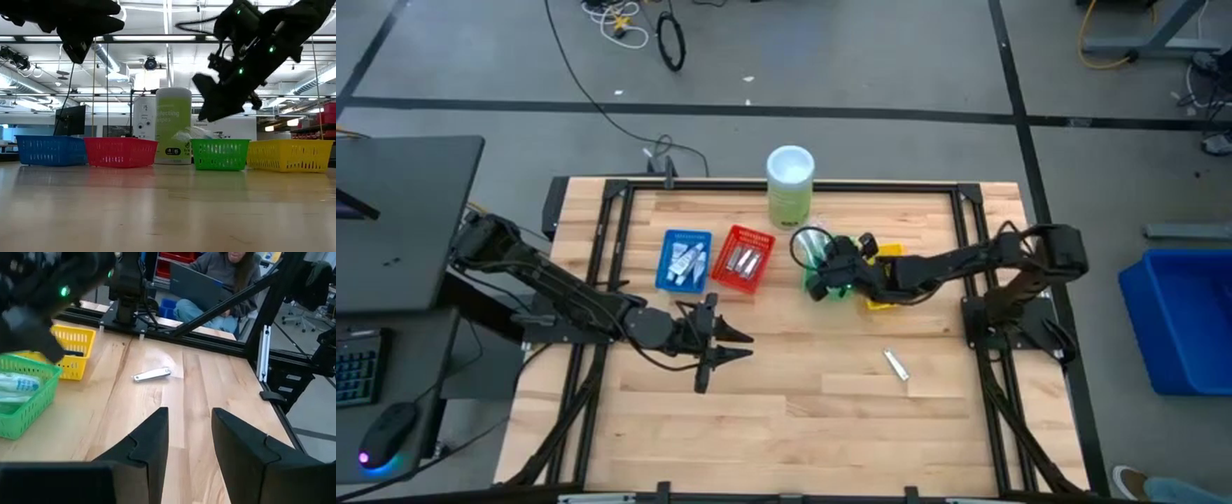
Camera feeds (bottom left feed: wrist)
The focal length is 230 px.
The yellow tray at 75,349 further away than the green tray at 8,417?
Yes
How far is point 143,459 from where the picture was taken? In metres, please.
Around 0.06 metres
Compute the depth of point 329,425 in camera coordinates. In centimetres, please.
Around 189 centimetres
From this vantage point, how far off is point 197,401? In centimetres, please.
Around 44 centimetres
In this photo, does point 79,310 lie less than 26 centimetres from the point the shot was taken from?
No
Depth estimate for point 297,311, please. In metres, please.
Around 4.36 metres
